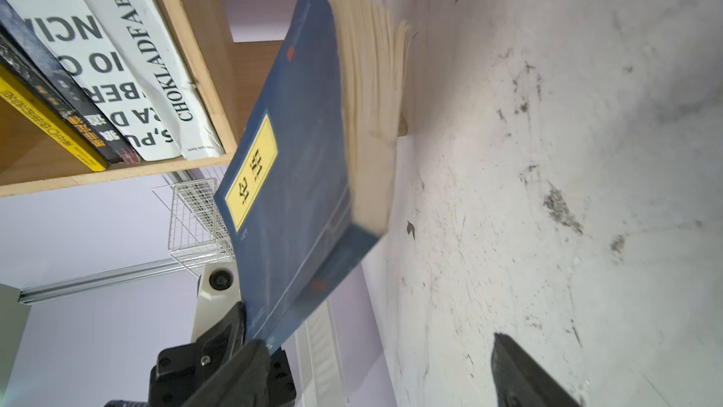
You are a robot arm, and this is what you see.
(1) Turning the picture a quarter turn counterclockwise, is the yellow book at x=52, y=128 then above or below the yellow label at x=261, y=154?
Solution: below
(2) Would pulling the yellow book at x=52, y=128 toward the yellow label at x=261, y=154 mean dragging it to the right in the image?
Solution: yes
